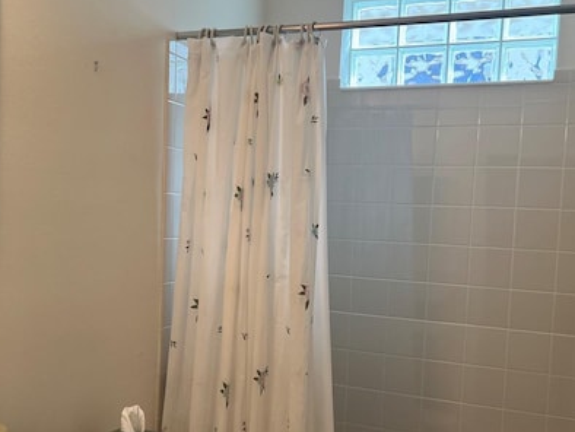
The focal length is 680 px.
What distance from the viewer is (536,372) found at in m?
2.66

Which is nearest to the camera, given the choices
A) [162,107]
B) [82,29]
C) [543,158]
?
[82,29]

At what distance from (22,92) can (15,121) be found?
0.08 m

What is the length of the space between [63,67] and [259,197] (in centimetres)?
67

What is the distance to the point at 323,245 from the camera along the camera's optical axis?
2.07 metres

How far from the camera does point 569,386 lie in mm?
2621

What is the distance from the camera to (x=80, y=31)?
6.13ft

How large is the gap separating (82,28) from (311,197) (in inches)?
31.7

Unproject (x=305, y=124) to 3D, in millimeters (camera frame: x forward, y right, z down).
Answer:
(2046, 53, -272)

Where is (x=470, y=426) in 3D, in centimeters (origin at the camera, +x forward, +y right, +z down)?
(274, 74, 85)

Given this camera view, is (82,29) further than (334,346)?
No

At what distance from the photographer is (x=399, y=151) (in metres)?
2.82

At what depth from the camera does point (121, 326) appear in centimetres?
207

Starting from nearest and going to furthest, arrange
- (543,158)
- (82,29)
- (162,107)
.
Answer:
1. (82,29)
2. (162,107)
3. (543,158)

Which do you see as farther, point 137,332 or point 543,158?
point 543,158

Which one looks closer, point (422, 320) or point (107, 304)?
point (107, 304)

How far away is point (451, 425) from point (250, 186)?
1399 mm

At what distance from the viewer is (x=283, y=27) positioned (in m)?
2.11

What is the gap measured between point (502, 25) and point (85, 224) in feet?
6.20

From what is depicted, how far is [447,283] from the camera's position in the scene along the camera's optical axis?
2761 millimetres

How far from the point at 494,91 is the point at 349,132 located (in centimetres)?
59

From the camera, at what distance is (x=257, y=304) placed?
2058 millimetres

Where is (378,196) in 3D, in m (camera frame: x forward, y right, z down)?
(2.85, 0.38, -0.08)
